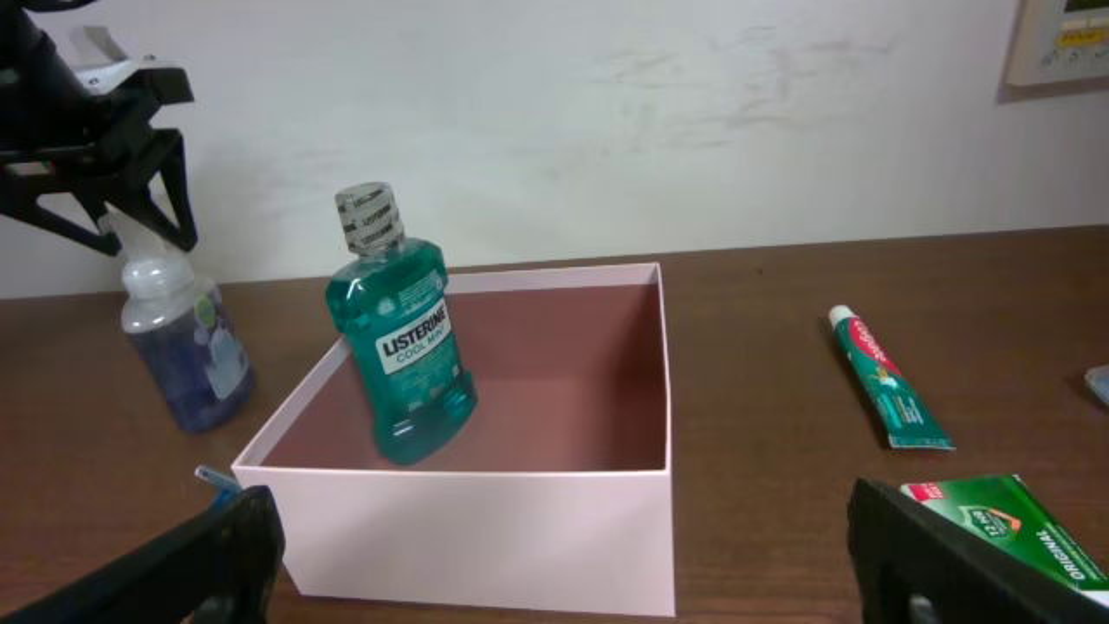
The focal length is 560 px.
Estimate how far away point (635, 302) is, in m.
0.386
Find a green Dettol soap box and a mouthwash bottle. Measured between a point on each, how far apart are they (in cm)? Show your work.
Green Dettol soap box: at (988, 503), depth: about 25.5 cm
Mouthwash bottle: at (387, 304), depth: about 31.9 cm
Gap in the image plane: about 30.7 cm
Depth gap = 31.9 - 25.5 = 6.4 cm
Total distance = sqrt(gap in the image plane^2 + depth gap^2) = sqrt(30.7^2 + 6.4^2) = 31.4 cm
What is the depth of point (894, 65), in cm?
50.2
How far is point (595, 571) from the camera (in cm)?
24.1
